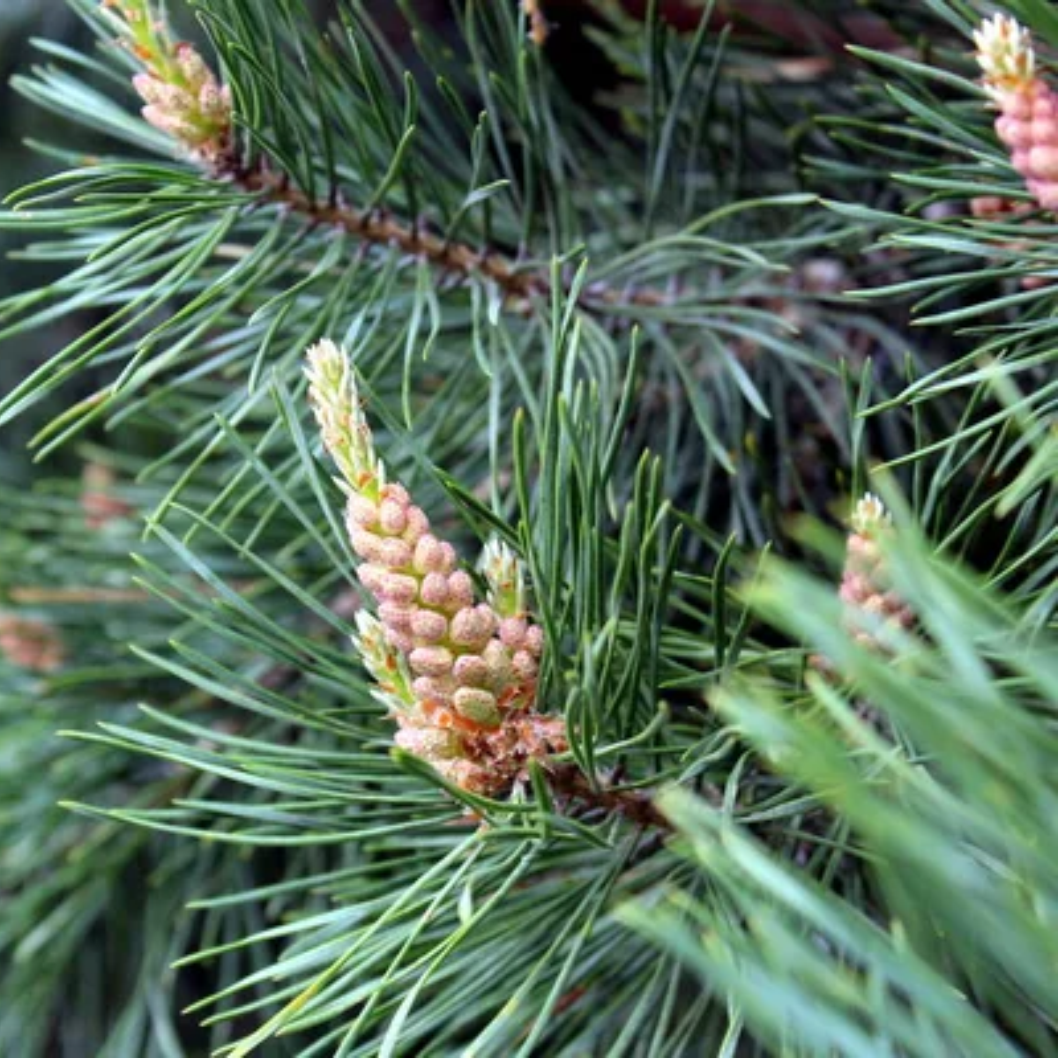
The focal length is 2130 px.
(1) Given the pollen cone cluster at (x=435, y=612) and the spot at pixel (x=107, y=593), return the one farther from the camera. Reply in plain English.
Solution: Of the pollen cone cluster at (x=435, y=612) and the spot at pixel (x=107, y=593), the camera is farther from the spot at pixel (x=107, y=593).
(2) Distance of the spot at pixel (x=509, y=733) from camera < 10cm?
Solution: nope
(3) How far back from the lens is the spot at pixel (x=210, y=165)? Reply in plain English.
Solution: The depth of the spot at pixel (x=210, y=165) is 29.8cm.
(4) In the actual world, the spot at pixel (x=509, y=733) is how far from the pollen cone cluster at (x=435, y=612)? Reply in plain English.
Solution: The estimated distance from the pollen cone cluster at (x=435, y=612) to the spot at pixel (x=509, y=733) is 1.9cm.
